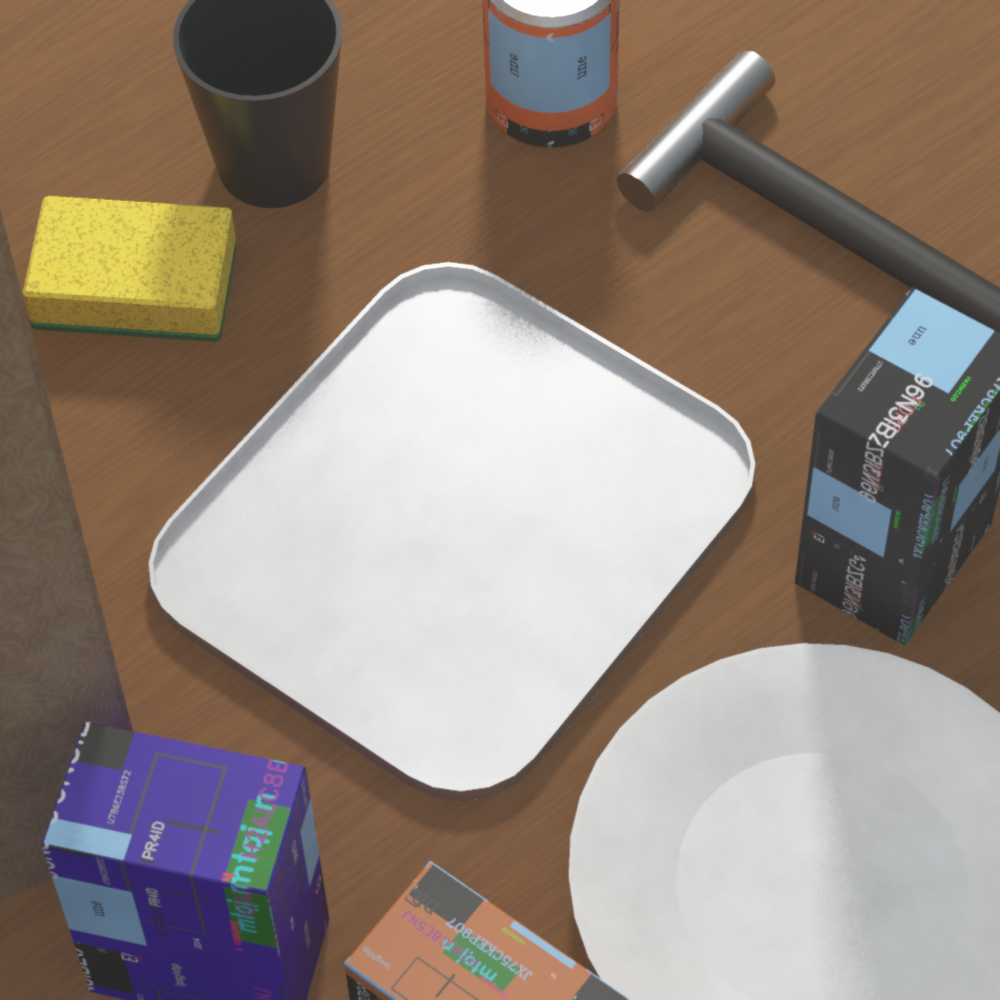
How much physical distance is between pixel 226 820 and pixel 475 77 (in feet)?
1.89

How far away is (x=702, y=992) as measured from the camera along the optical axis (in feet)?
4.73

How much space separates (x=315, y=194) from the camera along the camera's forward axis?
67.15 inches

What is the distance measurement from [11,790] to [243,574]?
216 millimetres

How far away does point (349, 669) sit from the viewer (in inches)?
60.76

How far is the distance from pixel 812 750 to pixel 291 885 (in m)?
0.29

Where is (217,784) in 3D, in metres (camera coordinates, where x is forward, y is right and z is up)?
(1.334, -0.122, -0.123)

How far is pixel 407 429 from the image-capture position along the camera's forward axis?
5.311ft

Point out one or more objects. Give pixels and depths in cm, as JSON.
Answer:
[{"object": "box", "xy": [903, 467], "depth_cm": 142.4}]

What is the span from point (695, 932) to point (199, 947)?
243mm

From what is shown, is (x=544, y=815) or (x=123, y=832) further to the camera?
(x=544, y=815)

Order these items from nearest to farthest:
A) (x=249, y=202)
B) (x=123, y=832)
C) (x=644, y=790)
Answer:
(x=123, y=832) → (x=644, y=790) → (x=249, y=202)

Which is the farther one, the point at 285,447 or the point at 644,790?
the point at 285,447

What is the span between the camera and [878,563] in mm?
1502

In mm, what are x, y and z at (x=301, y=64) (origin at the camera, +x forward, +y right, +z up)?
(1690, -109, 239)

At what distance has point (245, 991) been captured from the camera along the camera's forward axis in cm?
140.9

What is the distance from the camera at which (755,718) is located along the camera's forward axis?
4.973ft

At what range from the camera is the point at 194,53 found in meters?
1.65
